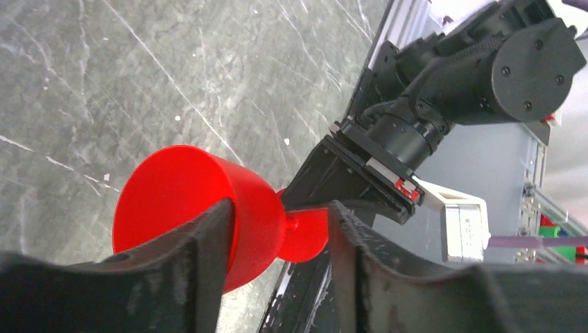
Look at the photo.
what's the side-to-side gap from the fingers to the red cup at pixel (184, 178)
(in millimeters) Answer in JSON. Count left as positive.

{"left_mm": 59}

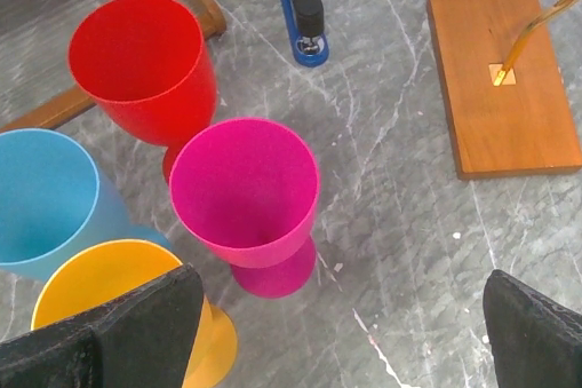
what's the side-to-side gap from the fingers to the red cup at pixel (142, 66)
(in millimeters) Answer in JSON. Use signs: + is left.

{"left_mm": 157}

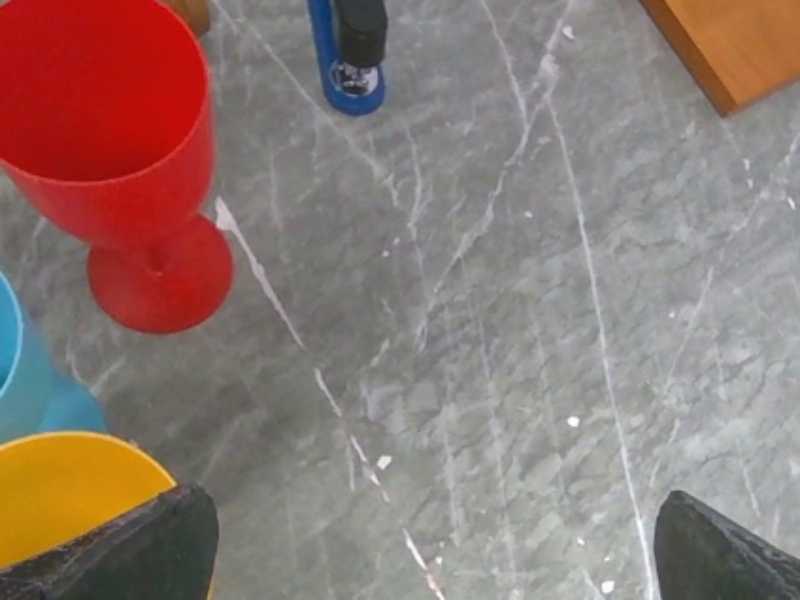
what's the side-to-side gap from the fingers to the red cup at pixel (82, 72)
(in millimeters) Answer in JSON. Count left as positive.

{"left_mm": 151}

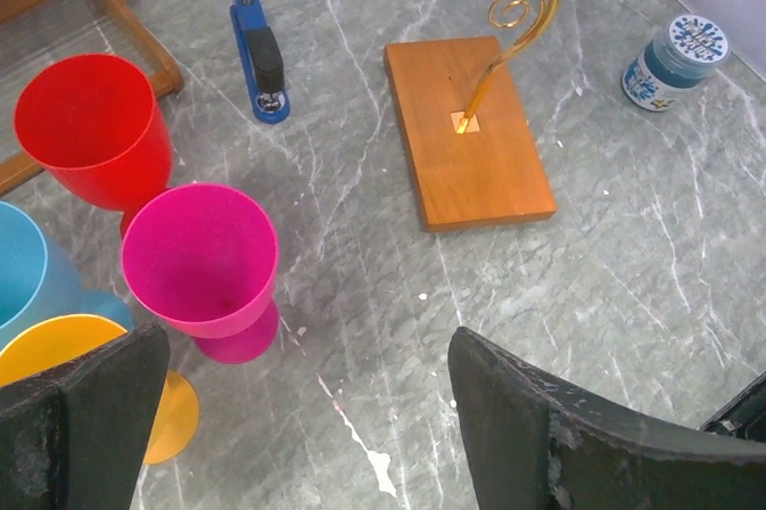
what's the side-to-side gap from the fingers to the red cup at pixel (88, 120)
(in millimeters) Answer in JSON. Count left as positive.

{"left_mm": 160}

